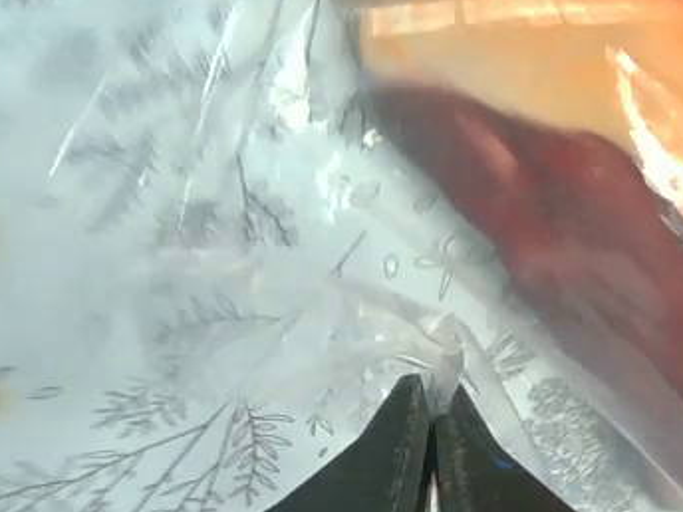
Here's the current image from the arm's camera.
By my estimate, the point at (481, 429) is 4.3 inches from the camera.
The range from the camera to the point at (360, 245) is 7.4 inches.
Measured in 3D, the distance from the point at (678, 441) to the point at (483, 469) is 6.5 inches.
From the point at (360, 245) to the point at (451, 167) it is 1.1 inches.
The distance between the lens and the point at (483, 469) is 3.7 inches.
